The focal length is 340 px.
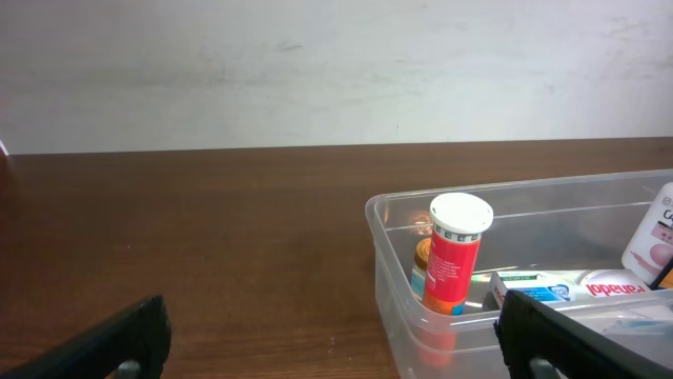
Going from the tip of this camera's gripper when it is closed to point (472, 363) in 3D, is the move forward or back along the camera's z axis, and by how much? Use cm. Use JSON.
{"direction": "forward", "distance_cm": 10.9}

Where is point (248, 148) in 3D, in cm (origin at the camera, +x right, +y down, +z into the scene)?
(-16.0, -7.4, 61.7)

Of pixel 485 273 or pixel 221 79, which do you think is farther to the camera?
pixel 221 79

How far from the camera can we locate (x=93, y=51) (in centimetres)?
53.1

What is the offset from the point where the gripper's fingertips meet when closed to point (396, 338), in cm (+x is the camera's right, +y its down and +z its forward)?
(4.7, 8.1, 16.9)

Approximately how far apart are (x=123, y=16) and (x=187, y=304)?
17.99 inches

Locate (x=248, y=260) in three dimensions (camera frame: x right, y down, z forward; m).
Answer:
(-0.095, 0.075, 0.365)

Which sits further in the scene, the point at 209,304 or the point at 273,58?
the point at 273,58

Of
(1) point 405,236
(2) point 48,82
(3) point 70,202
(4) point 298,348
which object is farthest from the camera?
(2) point 48,82

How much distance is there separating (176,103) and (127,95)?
3.08 inches

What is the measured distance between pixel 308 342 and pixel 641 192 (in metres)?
0.336

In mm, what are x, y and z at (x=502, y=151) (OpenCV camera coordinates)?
(292, -69, 603)

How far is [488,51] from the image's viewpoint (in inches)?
22.22

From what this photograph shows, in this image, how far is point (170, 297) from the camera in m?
0.321

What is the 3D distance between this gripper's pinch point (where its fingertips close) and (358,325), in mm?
215

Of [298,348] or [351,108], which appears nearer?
[298,348]

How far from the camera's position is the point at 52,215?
442mm

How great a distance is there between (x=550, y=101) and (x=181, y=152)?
2.198ft

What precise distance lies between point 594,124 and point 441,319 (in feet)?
2.141

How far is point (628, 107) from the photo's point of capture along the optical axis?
0.623 m

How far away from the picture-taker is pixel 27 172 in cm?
54.9

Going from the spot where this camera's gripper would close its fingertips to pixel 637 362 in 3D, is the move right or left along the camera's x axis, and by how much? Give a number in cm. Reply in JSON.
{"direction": "right", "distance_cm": 5.3}

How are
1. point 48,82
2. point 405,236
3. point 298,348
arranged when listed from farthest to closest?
point 48,82
point 405,236
point 298,348

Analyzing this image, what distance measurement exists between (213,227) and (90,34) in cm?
38.0

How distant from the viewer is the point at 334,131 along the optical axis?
0.616 metres

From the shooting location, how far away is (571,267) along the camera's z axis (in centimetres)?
34.6

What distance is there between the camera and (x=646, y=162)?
1.822 ft
